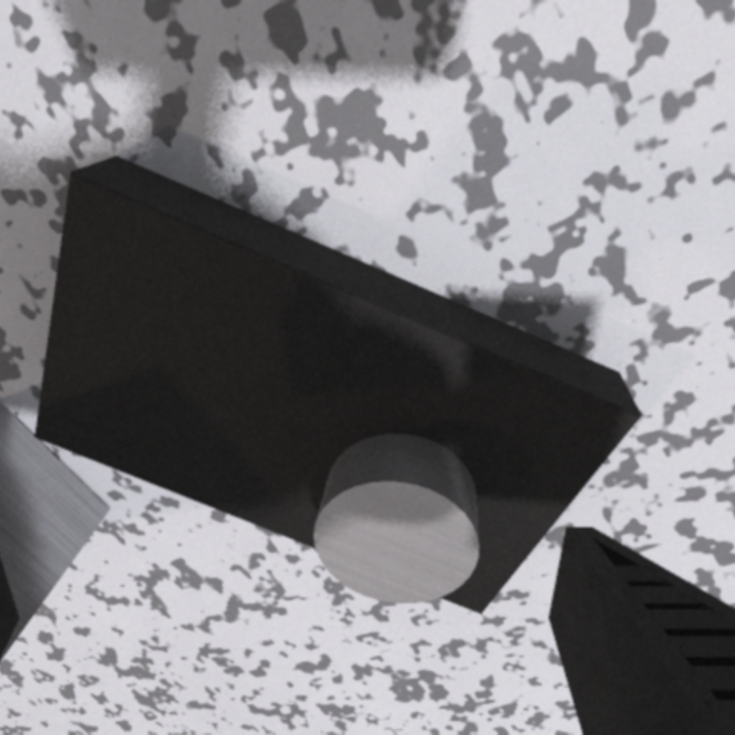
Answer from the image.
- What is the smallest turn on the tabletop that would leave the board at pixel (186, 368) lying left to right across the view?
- 22°
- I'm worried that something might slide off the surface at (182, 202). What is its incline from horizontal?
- 90°
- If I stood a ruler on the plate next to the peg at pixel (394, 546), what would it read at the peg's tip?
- 16 mm
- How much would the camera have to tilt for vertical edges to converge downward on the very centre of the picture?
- 29°
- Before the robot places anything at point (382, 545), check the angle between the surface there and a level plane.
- 0°
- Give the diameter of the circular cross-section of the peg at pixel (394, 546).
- 33 mm
